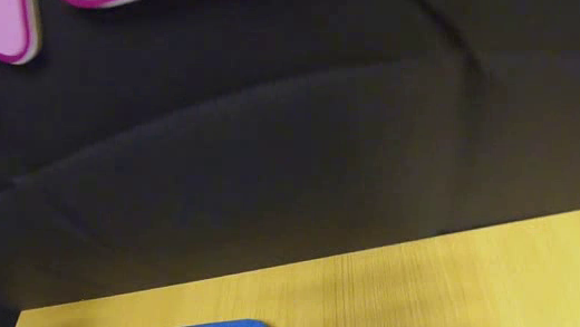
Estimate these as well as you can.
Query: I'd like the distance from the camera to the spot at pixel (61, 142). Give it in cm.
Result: 22.3 cm
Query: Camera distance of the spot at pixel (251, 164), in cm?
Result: 25.1 cm
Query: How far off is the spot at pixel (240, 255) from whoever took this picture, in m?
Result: 0.348 m
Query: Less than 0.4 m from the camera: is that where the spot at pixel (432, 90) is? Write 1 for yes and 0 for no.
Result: 1
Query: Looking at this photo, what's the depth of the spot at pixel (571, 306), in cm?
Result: 20.9 cm
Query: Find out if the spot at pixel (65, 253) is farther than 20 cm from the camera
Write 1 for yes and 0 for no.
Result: 1
